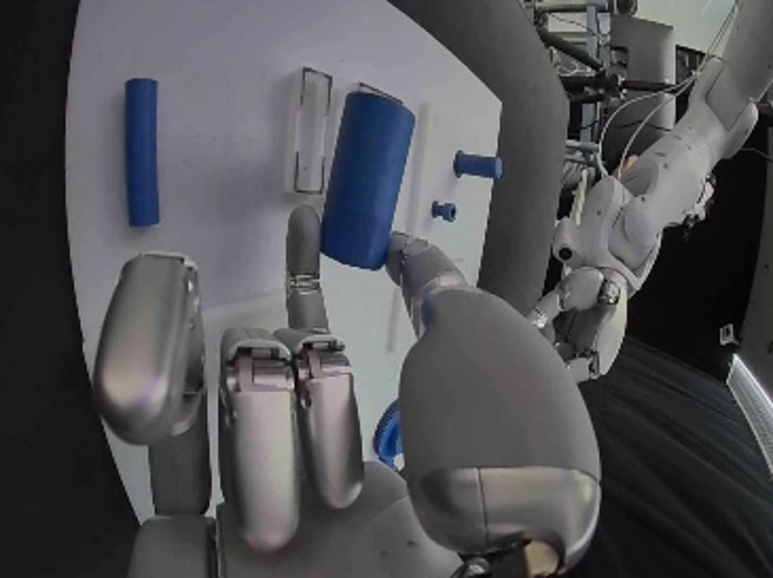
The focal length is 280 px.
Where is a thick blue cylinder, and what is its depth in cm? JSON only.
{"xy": [367, 178], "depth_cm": 11.4}
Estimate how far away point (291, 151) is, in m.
0.150
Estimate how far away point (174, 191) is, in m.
0.116
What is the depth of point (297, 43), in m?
0.135
